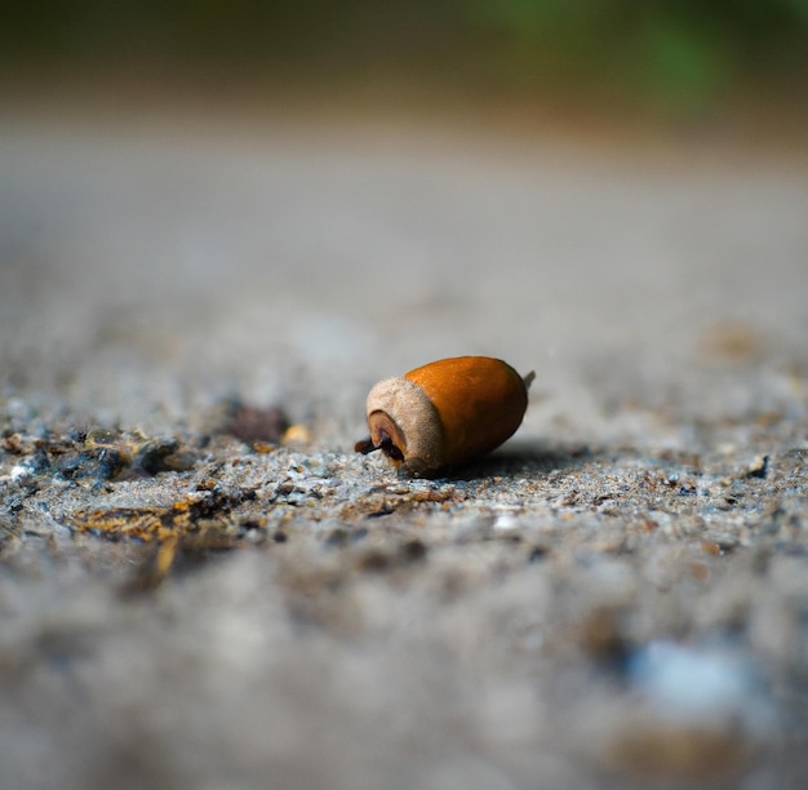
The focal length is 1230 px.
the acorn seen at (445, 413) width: 1.4 cm.
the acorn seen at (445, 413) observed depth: 15.9 cm.
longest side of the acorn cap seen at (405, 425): 1.3 cm.
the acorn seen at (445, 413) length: 2.4 cm.
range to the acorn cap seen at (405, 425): 15.9 cm.
